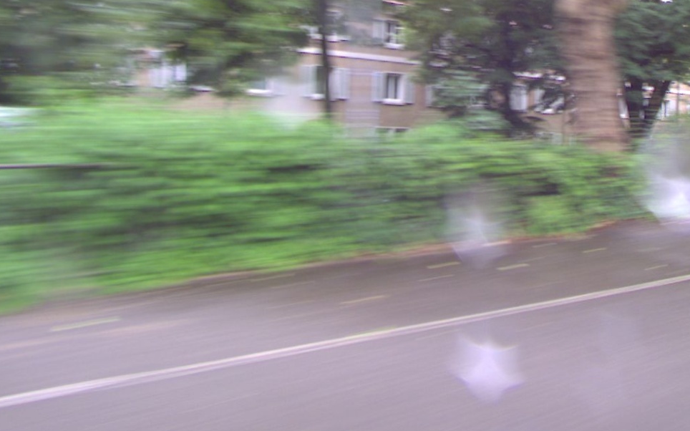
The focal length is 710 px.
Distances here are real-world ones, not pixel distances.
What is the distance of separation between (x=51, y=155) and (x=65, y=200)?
0.48 m

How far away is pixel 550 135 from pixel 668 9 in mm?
14522

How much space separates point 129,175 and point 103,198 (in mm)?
273

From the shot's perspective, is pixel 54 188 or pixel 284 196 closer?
pixel 54 188

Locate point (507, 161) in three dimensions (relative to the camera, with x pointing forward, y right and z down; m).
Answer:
(8.40, 1.97, -0.61)

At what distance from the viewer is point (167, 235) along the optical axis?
6669mm

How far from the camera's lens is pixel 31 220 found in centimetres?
632

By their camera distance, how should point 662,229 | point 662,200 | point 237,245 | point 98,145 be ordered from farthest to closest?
point 662,200, point 662,229, point 237,245, point 98,145

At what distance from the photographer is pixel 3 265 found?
233 inches

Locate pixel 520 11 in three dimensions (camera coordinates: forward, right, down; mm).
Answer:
(25250, 6506, -7248)

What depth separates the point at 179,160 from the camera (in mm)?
6588

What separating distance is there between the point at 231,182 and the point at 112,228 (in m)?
1.03

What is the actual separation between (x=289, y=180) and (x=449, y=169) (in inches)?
71.1

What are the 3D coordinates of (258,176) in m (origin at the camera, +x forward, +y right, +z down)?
(7.06, -0.80, -0.37)

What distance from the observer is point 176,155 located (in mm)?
6459

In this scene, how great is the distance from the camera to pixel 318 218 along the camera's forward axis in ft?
23.9

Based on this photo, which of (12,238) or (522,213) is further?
(522,213)

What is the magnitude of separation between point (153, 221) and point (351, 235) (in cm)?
191

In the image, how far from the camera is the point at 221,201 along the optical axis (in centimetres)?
673

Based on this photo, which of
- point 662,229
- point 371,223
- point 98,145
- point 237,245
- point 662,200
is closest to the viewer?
point 98,145

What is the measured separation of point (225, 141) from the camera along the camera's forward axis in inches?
266

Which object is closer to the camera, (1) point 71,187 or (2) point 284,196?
(1) point 71,187

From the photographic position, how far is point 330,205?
7.38 meters
